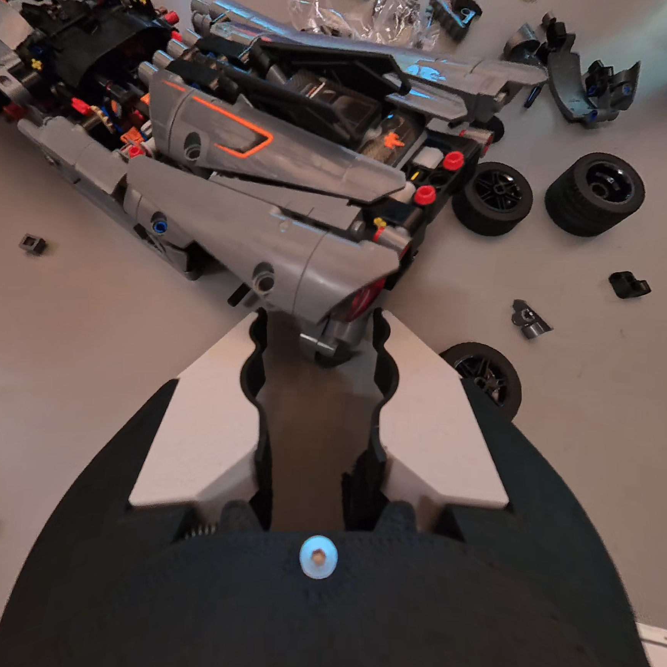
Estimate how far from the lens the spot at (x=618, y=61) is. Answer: 25.7 centimeters, roughly.
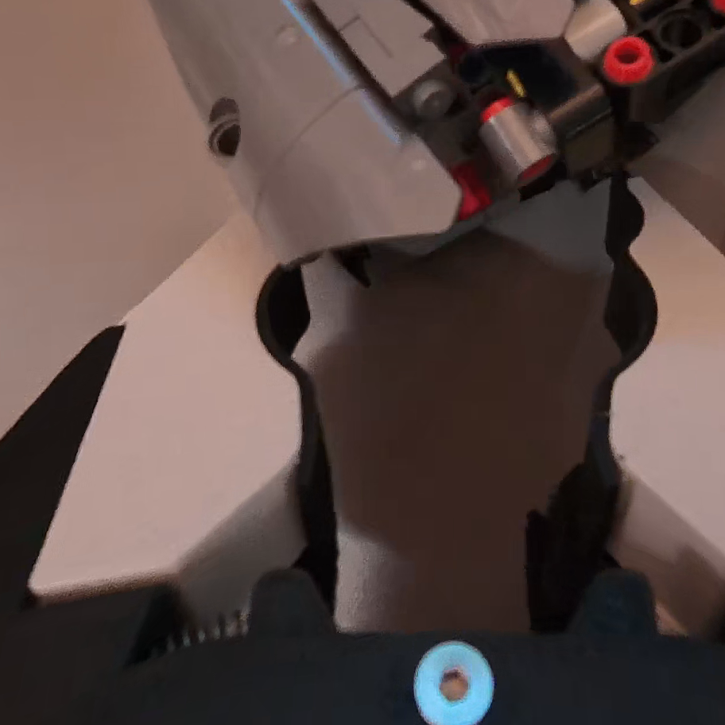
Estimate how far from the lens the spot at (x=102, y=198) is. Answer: 16.7 centimeters, roughly.
